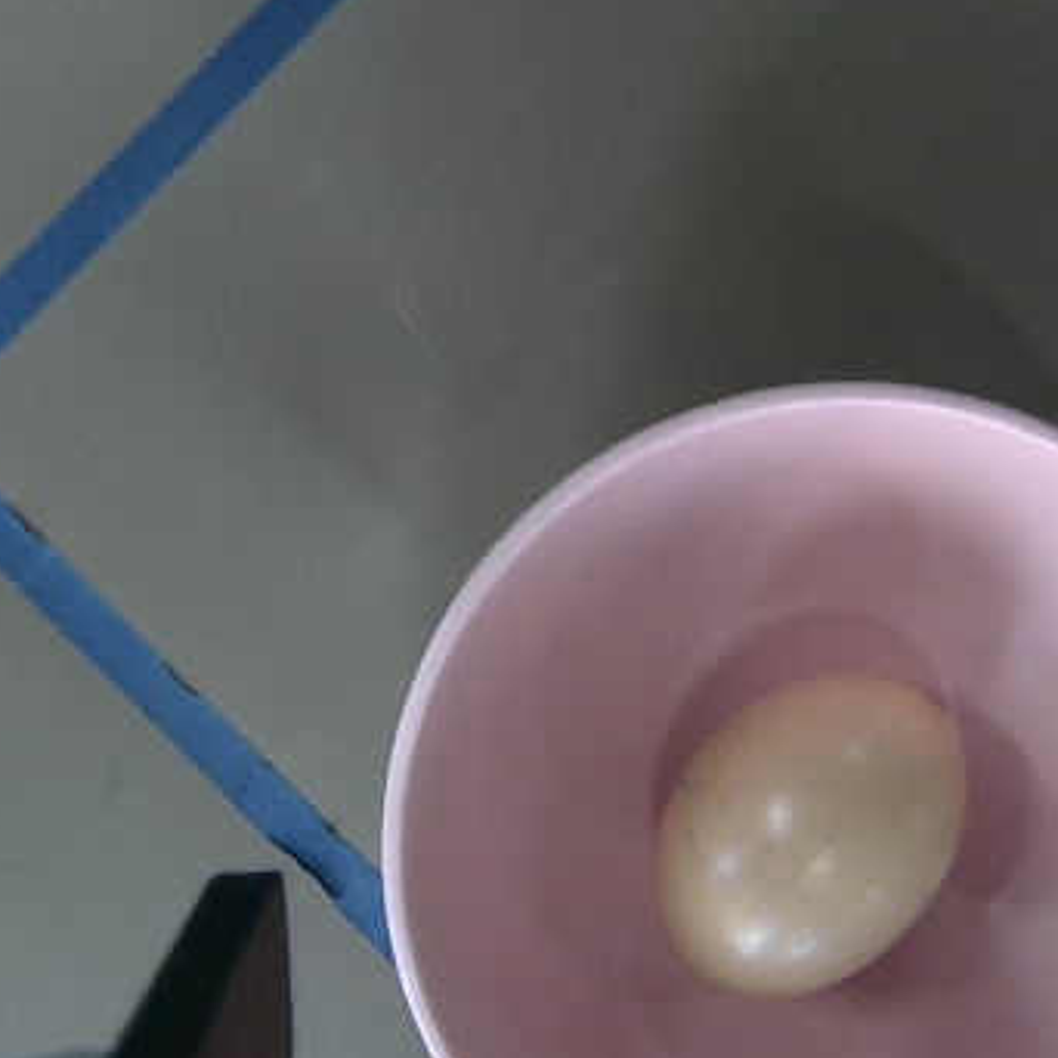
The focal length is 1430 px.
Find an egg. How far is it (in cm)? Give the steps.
Pixel: (812, 824)
Edge pixels: (810, 679), (810, 991)
Size in pixels = 991 - 679 = 312 px
Actual size: about 4.9 cm
Distance = focal length * actual size / size in pixels = 1430 * 4.9 / 312 = 22.5 cm
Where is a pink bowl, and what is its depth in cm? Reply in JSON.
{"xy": [935, 539], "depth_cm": 23.9}
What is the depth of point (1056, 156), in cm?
25.5
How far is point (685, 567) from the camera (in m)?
0.239
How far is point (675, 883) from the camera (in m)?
0.234
